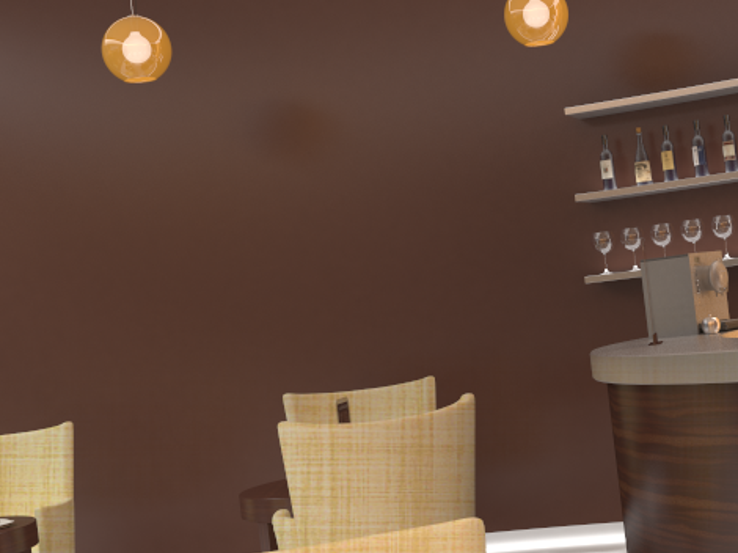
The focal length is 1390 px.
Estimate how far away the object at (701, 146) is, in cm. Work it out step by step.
Endpoints: (695, 121), (701, 177)
Actual span ≈ 28.4 cm
Span in pixels = √((701 - 695)² + (177 - 121)²) = 56 px
Depth = focal length × actual span / span in pixels = 1390 × 28.4 / 56 = 704.9 cm
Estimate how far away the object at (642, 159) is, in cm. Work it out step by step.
Endpoints: (637, 127), (645, 184)
Actual span ≈ 29.7 cm
Span in pixels = √((645 - 637)² + (184 - 127)²) = 58 px
Depth = focal length × actual span / span in pixels = 1390 × 29.7 / 58 = 711.8 cm
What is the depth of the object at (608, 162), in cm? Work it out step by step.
Endpoints: (602, 135), (610, 190)
Actual span ≈ 28.5 cm
Span in pixels = √((610 - 602)² + (190 - 135)²) = 56 px
Depth = focal length × actual span / span in pixels = 1390 × 28.5 / 56 = 707.4 cm
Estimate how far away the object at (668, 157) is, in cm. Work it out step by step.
Endpoints: (663, 126), (671, 181)
Actual span ≈ 28.3 cm
Span in pixels = √((671 - 663)² + (181 - 126)²) = 56 px
Depth = focal length × actual span / span in pixels = 1390 × 28.3 / 56 = 702.4 cm
